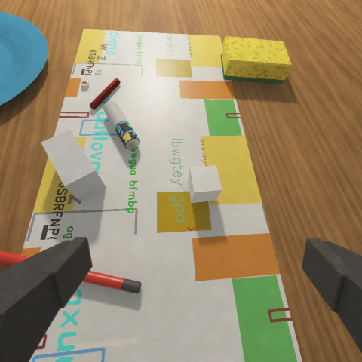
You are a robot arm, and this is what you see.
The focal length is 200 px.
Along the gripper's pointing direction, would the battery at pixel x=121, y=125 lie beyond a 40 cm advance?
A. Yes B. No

B

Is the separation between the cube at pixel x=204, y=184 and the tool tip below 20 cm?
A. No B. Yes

B

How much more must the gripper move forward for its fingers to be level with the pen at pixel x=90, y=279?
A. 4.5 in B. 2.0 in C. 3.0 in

B

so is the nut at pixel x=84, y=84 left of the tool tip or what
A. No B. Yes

B

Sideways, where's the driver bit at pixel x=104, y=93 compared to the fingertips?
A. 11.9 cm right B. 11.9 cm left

B

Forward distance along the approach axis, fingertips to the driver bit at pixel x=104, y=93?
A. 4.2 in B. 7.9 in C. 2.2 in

B

